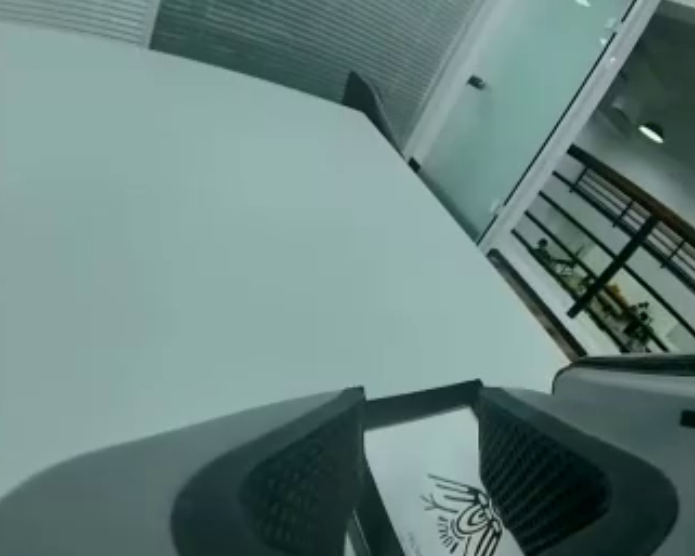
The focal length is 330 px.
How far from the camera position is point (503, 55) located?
1.905 m

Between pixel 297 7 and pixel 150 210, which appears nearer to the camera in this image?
pixel 150 210

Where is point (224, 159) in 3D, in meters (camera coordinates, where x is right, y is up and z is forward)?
(-0.136, 0.123, 0.339)

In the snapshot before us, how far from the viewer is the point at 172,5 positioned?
819 millimetres

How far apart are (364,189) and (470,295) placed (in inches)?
7.52

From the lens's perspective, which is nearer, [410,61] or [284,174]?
[284,174]

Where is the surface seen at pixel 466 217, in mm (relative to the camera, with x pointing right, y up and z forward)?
(904, 462, 2364)

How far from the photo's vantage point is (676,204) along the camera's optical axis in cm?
434.2

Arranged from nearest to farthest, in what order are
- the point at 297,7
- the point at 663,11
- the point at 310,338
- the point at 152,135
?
1. the point at 310,338
2. the point at 152,135
3. the point at 297,7
4. the point at 663,11

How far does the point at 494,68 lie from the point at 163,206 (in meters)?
2.610

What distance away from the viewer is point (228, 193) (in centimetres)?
29.9

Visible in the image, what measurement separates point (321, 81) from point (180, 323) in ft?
4.013

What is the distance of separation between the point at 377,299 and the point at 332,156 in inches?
10.56

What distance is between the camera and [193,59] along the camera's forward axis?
3.164ft

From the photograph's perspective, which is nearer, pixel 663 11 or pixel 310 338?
pixel 310 338

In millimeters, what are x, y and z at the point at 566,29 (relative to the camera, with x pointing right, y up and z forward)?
(1348, 1621, 1441)

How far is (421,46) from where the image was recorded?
110.8cm

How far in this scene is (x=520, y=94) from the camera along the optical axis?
6.006 feet

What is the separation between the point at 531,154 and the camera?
1825 mm

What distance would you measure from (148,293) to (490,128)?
2.487 m

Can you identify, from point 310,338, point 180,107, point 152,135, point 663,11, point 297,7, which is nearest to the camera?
point 310,338

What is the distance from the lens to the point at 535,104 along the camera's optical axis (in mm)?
1741

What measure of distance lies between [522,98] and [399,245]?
2.215 metres
